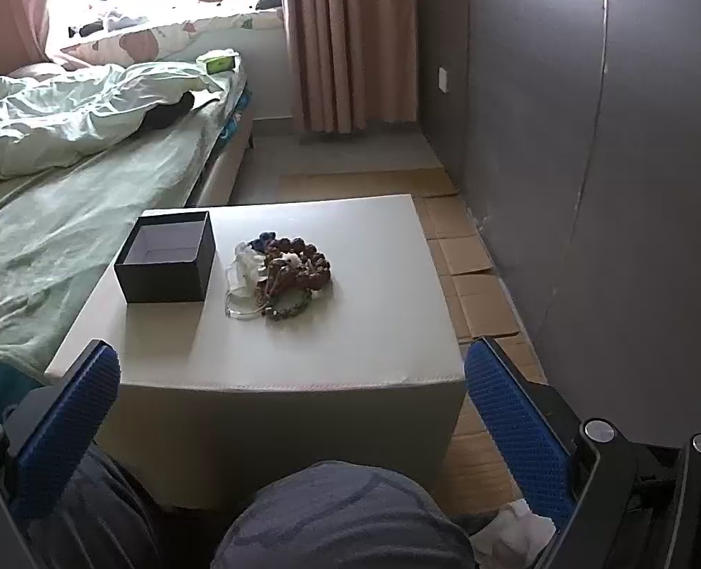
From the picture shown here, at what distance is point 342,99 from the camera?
6.056 feet

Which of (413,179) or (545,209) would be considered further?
(413,179)

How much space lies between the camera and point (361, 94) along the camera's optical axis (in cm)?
185.6

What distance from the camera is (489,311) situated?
1.090 m

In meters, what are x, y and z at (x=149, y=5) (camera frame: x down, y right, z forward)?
(-1.697, -1.203, 2.045)

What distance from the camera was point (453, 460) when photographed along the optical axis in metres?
0.784

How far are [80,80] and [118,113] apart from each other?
0.587 meters

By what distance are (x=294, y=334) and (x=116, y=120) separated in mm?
819

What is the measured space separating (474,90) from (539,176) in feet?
1.653

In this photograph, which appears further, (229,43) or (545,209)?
(229,43)

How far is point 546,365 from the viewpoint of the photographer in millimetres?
913

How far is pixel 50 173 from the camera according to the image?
32.02 inches

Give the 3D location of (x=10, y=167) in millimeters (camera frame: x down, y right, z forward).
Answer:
(-264, -836, 798)

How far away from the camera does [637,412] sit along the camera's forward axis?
1.862 feet

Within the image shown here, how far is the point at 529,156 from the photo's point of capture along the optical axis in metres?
0.946

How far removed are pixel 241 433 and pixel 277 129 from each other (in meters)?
1.895

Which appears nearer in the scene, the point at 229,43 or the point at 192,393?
the point at 192,393

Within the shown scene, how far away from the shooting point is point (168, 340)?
1.441ft

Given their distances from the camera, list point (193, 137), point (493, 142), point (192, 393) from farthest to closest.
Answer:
1. point (493, 142)
2. point (193, 137)
3. point (192, 393)

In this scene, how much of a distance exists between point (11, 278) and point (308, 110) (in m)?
1.645

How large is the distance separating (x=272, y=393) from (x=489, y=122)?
1.074 metres

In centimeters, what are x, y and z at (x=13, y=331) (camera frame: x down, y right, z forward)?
(7.8, -42.7, 43.3)

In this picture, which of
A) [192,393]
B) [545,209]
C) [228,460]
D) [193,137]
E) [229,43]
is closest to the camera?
[192,393]
